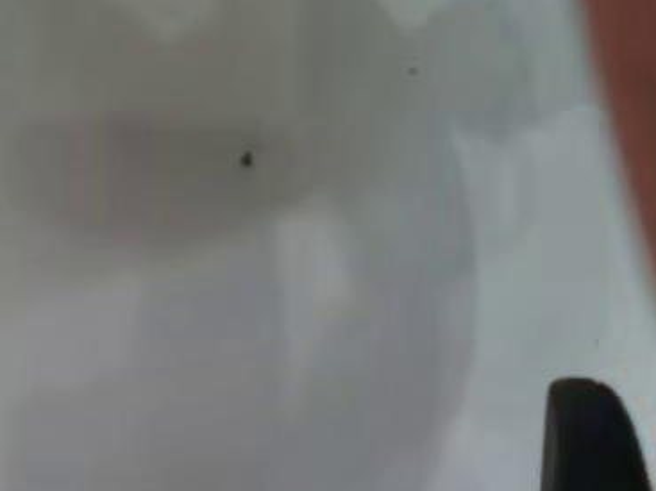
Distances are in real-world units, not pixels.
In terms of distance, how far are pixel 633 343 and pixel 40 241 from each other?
0.833 ft

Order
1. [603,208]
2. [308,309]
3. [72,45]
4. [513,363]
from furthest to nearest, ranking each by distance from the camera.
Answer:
[603,208] → [513,363] → [308,309] → [72,45]

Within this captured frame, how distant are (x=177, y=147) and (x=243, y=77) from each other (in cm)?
3.4

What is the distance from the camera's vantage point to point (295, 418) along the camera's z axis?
31.8 centimetres

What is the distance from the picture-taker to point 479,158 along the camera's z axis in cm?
39.0

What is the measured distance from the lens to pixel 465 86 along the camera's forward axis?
0.39 m

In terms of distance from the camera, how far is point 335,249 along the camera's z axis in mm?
337

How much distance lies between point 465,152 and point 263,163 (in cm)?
9.2

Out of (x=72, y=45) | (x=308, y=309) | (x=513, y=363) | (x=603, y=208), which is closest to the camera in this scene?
(x=72, y=45)

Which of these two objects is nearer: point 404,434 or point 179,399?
point 179,399

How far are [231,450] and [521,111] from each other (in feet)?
0.60

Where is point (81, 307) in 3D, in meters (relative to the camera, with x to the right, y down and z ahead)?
(-0.061, 0.016, 0.278)

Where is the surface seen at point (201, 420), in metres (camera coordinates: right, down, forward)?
(-0.034, 0.047, 0.297)

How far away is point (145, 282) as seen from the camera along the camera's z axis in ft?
0.96

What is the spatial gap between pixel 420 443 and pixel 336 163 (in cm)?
9.3

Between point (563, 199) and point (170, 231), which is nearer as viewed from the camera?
point (170, 231)

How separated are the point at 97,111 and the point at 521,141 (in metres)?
0.18

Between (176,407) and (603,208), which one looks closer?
(176,407)

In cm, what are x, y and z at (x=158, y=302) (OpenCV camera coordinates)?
(-4.5, 1.5, 29.3)

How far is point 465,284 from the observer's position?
37.4 cm

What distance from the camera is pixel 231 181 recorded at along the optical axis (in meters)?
0.32

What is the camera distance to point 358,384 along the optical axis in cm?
33.5

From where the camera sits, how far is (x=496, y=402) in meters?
0.38
